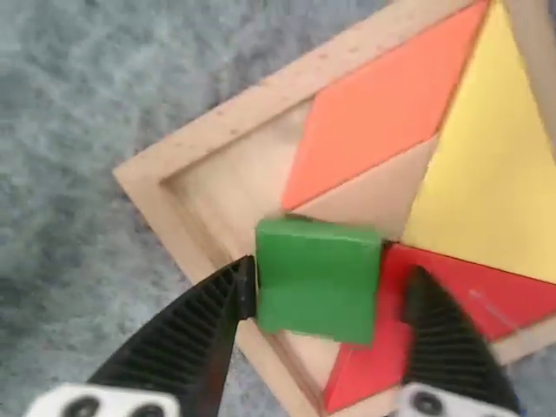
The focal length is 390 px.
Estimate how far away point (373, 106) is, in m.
0.110
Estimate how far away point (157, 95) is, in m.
0.116
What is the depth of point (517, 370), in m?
0.150
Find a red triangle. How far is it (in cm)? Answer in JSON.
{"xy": [460, 281], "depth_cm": 12.7}
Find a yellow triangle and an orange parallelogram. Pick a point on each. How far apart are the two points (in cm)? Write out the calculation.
Yellow triangle: at (486, 174), depth ≈ 11.5 cm
Orange parallelogram: at (382, 114), depth ≈ 11.0 cm
Offset in the image plane ≈ 3.5 cm
Depth offset = 11.5 - 11.0 = 0.5 cm
Distance = √(offset in the image plane² + depth offset²) = √(3.5² + 0.5²) = 3.5 cm
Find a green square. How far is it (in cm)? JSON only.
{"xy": [317, 278], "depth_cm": 11.8}
